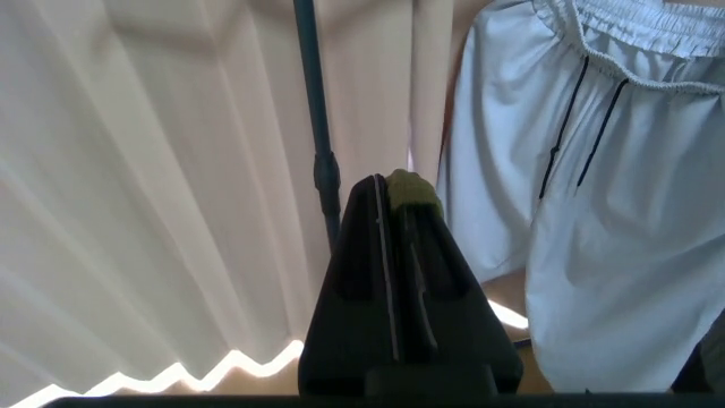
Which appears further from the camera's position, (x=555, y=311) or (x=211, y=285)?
(x=211, y=285)

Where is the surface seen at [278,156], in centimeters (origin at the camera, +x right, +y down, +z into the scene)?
(-13.4, -7.9, 64.1)

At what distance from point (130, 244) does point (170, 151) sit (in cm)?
28.5

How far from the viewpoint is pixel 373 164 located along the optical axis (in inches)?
27.96

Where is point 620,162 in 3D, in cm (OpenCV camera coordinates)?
(35.4, -5.3, 48.9)

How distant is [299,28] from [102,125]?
1.371 ft

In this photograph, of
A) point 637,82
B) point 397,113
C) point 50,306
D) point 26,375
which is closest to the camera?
point 637,82

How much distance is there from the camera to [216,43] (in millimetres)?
538

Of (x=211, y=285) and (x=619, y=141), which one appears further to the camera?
(x=211, y=285)

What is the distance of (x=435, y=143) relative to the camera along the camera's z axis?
648 millimetres

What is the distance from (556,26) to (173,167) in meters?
0.594

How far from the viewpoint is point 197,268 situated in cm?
84.2

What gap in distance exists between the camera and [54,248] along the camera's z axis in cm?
70.0

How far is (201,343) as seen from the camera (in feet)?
3.485

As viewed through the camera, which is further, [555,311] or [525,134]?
[555,311]

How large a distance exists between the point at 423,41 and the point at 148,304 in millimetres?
815

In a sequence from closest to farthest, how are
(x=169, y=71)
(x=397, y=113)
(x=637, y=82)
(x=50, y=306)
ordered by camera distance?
(x=637, y=82)
(x=169, y=71)
(x=397, y=113)
(x=50, y=306)

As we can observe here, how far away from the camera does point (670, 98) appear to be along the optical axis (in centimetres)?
41.0

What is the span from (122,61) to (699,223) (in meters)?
0.752

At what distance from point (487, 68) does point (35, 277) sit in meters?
0.939

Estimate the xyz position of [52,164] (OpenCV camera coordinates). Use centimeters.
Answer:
(-48.1, -6.0, 58.7)

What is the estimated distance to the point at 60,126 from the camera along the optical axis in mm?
561

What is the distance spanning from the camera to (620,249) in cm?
54.9
